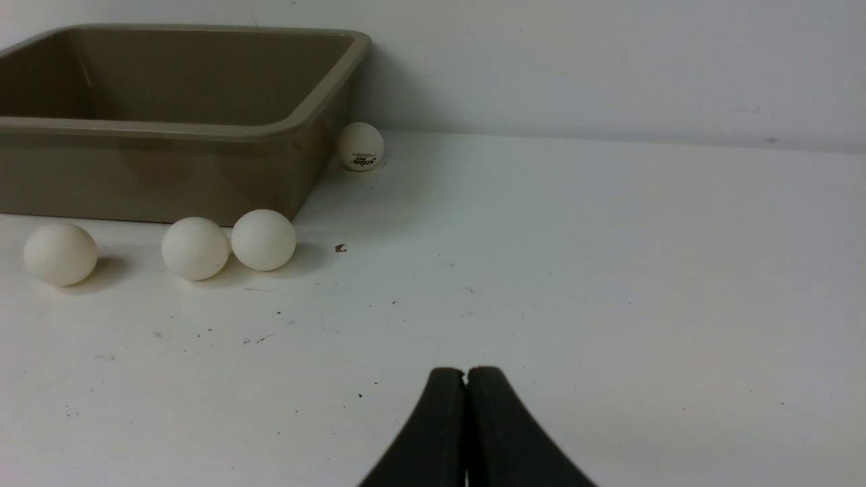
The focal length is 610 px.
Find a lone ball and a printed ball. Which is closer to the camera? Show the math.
Lone ball: at (60, 253), depth ≈ 38.1 cm
Printed ball: at (361, 147), depth ≈ 50.9 cm
Compare the depths: 38.1 < 50.9
Answer: lone ball
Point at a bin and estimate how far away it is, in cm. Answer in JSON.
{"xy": [170, 176], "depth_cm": 42.0}
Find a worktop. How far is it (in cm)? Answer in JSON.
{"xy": [609, 285], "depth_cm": 39.2}
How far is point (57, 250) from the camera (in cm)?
38.1
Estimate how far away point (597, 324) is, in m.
0.361
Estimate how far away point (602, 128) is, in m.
0.580
